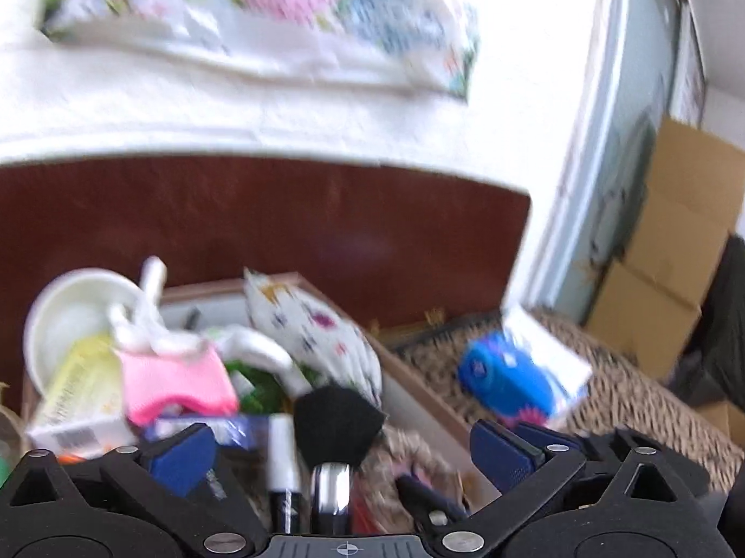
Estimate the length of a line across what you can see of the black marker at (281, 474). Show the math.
Real span ≈ 1.7 cm
Edge pixels: (266, 476), (299, 472)
Span in pixels = √((299 - 266)² + (476 - 472)²) = 33 px
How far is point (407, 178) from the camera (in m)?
0.436
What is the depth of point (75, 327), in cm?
25.9
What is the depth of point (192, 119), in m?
0.295
